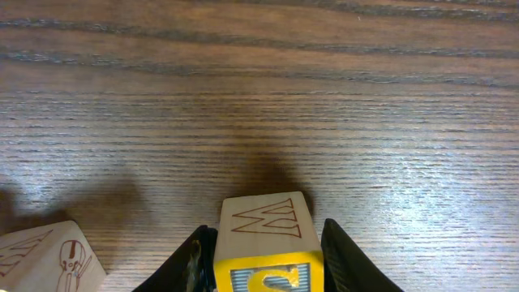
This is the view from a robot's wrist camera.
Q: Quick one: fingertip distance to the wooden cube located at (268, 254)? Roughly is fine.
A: Distance is 2 centimeters.
